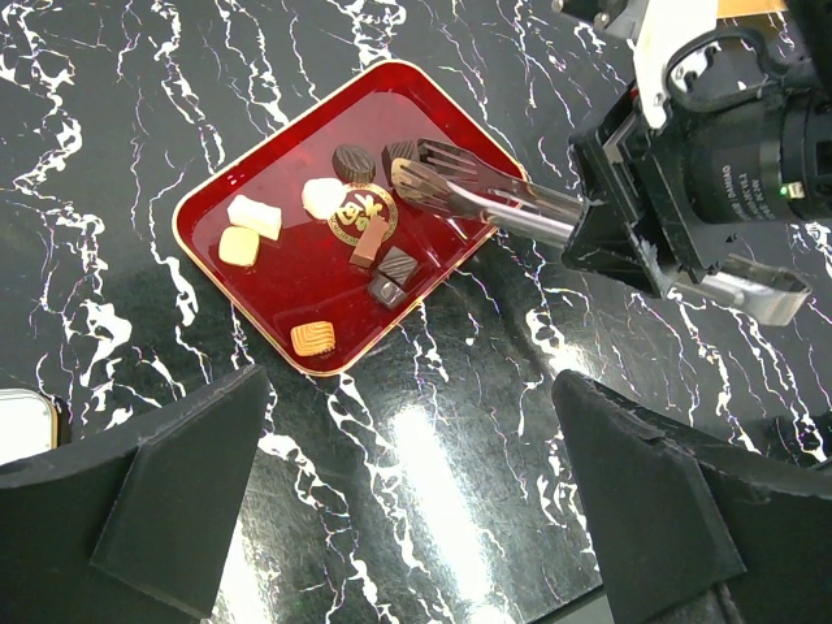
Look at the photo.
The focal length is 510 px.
Toward the gold emblem at [368, 200], how far does the dark chocolate at [382, 289] need to go in each camera direction: left/right, up/down, forward/back? Give it in cm.
left: 1.4, then up: 7.1, then forward: 3.8
Is the gripper located right or left of the red tray at [302, 280] in the camera view?
right
